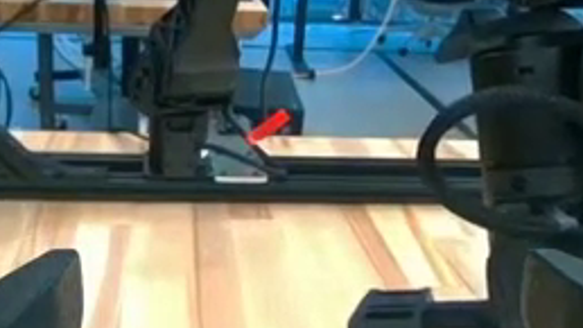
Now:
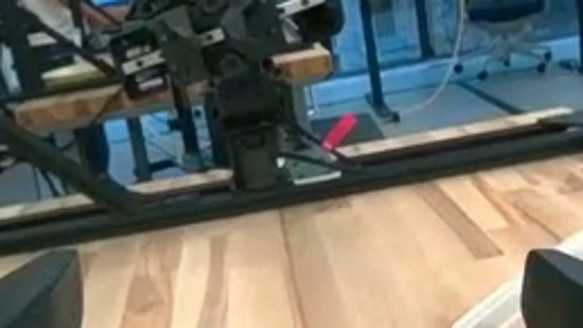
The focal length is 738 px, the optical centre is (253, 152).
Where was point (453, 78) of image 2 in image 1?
[375, 47]
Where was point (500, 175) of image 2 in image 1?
[434, 215]
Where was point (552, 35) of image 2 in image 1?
hidden
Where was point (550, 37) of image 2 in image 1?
hidden
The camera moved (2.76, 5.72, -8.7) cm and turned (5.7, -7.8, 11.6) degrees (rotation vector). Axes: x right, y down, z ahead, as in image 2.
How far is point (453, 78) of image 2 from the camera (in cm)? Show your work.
Same point in image 1: (375, 47)
Lens distortion: small
With the camera's turn undone = (375, 47) rotated by (-5.7, 7.8, -11.6) degrees = (462, 86)
Disparity in x = 462 - 453 = 9 px, too small to triangulate
Depth by eye ≈ 456.4 cm
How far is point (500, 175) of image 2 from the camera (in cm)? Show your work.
Same point in image 1: (434, 215)
Lens distortion: small
With the camera's turn undone = (434, 215) rotated by (-5.7, 7.8, -11.6) degrees = (564, 243)
Disparity in y = 243 - 175 = 68 px
Pixels from centre = 243 - 152 = 91 px
Depth = (focal length · move down - pixels from centre · move ahead) / disparity = (738 · 5.72 - 91 · (-8.7)) / 68 = (4221.36 - (-791.7)) / 68 = 5013.06 / 68 = 73.7 cm
